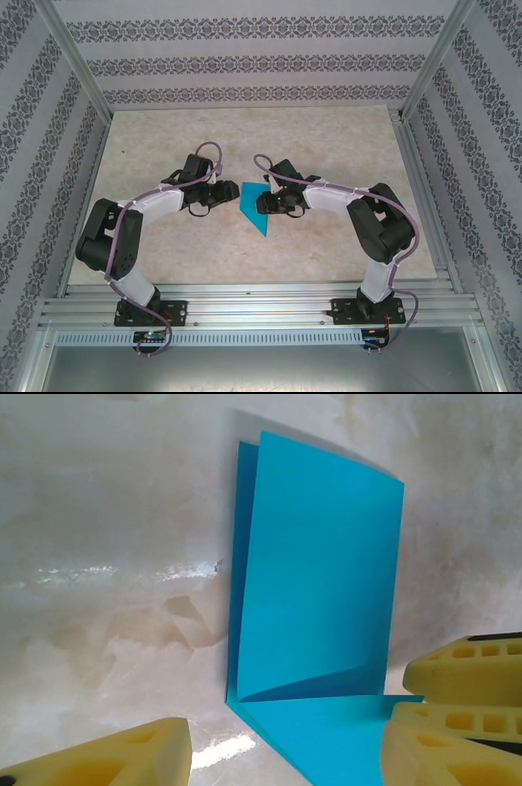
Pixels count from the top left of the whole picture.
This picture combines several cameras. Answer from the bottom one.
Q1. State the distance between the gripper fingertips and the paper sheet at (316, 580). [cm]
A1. about 9.2 centimetres

